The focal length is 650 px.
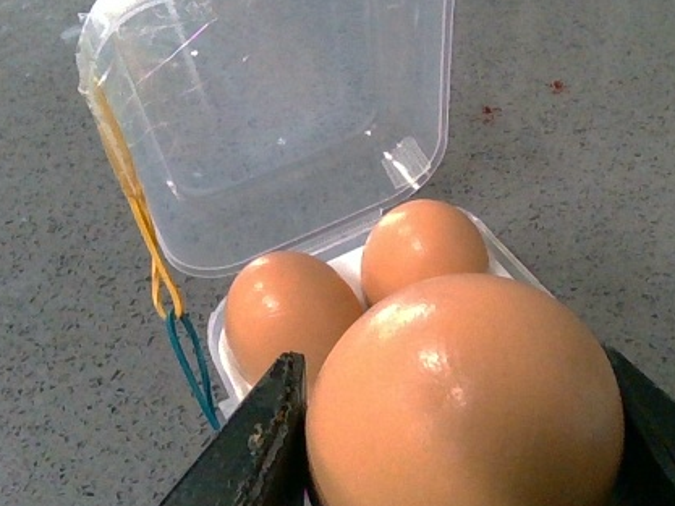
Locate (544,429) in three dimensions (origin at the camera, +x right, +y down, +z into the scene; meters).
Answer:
(0.024, 0.020, 0.074)

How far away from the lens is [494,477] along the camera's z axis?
73 mm

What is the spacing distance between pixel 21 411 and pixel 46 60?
27.7 cm

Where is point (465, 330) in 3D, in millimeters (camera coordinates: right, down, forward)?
(16, 10, 80)

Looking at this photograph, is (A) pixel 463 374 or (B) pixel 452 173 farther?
(B) pixel 452 173

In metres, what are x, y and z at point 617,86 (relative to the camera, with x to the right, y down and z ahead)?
(0.155, -0.092, 0.343)

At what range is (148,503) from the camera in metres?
0.210

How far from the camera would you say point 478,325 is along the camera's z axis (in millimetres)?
80

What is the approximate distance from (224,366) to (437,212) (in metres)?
0.081

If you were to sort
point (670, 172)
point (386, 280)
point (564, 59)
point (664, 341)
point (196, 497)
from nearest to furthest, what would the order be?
point (196, 497) → point (386, 280) → point (664, 341) → point (670, 172) → point (564, 59)

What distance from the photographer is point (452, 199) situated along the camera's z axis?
29.6cm

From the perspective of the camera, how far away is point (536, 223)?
0.910 feet

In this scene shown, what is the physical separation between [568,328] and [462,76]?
314mm

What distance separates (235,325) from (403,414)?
120 mm

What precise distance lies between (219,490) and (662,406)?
0.055 meters

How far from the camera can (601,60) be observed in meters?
0.364

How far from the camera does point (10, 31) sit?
46.8cm

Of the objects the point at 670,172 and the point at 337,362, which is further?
the point at 670,172

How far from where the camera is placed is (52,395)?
0.245 meters

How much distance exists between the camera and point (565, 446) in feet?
0.244

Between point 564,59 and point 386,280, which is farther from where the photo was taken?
point 564,59

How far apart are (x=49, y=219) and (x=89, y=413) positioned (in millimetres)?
118

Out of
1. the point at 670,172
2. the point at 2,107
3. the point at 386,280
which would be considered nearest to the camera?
the point at 386,280
